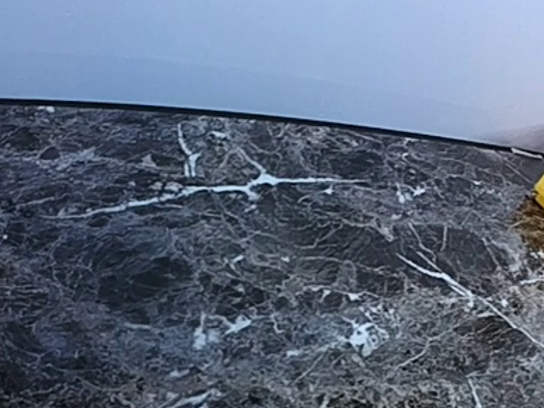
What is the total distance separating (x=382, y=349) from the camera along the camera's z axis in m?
0.334

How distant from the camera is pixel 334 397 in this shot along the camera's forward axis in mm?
298

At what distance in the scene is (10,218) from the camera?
323mm

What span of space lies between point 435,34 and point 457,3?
43 mm

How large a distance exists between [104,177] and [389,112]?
33.9 cm

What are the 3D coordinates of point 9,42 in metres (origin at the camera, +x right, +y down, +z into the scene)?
(-0.247, -0.154, 0.391)

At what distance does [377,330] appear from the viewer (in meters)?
0.345

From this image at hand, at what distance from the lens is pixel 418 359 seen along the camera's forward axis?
335 millimetres

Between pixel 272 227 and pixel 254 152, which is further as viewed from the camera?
pixel 254 152

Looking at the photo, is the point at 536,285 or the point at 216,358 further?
the point at 536,285

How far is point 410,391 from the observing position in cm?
31.5

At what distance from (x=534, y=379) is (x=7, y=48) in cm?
56.2

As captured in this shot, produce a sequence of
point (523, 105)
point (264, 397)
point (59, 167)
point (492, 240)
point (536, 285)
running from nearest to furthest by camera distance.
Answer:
point (264, 397)
point (59, 167)
point (536, 285)
point (492, 240)
point (523, 105)

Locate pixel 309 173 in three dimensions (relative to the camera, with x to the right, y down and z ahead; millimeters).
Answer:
(34, -29, 445)

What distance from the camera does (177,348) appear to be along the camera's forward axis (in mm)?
294

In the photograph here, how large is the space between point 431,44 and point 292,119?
0.177m

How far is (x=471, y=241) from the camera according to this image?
44.3cm

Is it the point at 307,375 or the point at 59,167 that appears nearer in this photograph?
the point at 307,375

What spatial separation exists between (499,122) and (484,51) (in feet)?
0.428

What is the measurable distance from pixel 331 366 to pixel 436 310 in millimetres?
113

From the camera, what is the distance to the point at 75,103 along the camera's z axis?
1.434ft

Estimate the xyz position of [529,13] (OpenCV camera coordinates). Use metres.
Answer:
(0.301, -0.220, 0.476)

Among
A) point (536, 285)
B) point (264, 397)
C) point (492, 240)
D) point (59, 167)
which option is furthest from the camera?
point (492, 240)
